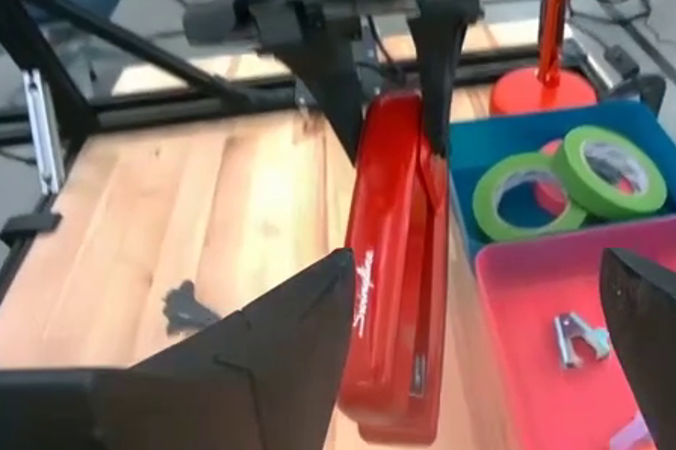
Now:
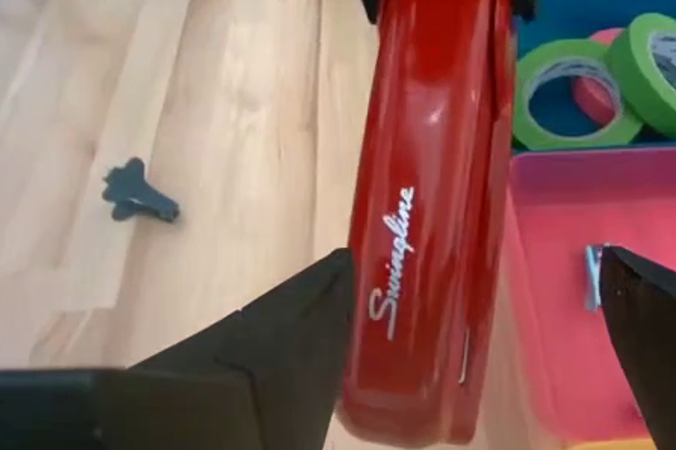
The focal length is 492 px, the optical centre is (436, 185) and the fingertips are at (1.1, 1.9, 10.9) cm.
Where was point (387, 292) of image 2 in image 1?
[359, 310]
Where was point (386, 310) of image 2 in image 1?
[358, 321]
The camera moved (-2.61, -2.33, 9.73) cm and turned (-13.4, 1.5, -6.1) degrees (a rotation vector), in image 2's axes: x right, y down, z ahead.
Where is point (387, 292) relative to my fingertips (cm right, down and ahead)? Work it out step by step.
In image 1: (359, 310)
Lens distortion: small
With the camera's turn undone = (359, 310) rotated by (13.4, -1.5, 6.1) degrees = (342, 184)
Disparity in y = 184 − 292 = -108 px
Pixels from centre = 184 − 185 = -1 px
Depth = (focal length × move down − pixels from centre × move ahead) / disparity = (492 × (-2.33) − (-1) × 9.73) / (-108) = (-1146.36 − (-9.73)) / (-108) = -1136.63 / (-108) = 10.5 cm
Right of the camera = (x − centre x) × depth / focal length = (387 − 436) × 10.5 / 492 = -1.0 cm
Down from the camera = (y − centre y) × depth / focal length = (292 − 185) × 10.5 / 492 = 2.3 cm
Offset = (right, down, depth) − fingertips = (-1.0, 2.3, 10.5) − (1.1, 1.9, 10.9) = (-2.1, 0.4, -0.4) cm
Would closing now pinch that exact spot? maybe
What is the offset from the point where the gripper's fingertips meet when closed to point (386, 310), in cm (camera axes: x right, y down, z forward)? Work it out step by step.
In image 1: (358, 321)
Lens distortion: small
With the camera's turn undone = (358, 321) rotated by (13.4, -1.5, 6.1) degrees = (340, 194)
Disparity in y = 194 − 310 = -116 px
Pixels from centre = 194 − 185 = 9 px
Depth = (focal length × move down − pixels from centre × move ahead) / disparity = (492 × (-2.33) − 9 × 9.73) / (-116) = (-1146.36 − 87.57) / (-116) = -1233.93 / (-116) = 10.6 cm
Right of the camera = (x − centre x) × depth / focal length = (386 − 436) × 10.6 / 492 = -1.1 cm
Down from the camera = (y − centre y) × depth / focal length = (310 − 185) × 10.6 / 492 = 2.7 cm
Offset = (right, down, depth) − fingertips = (-1.1, 2.7, 10.6) − (1.1, 1.9, 10.9) = (-2.2, 0.8, -0.3) cm
Would closing now pinch that exact spot? maybe
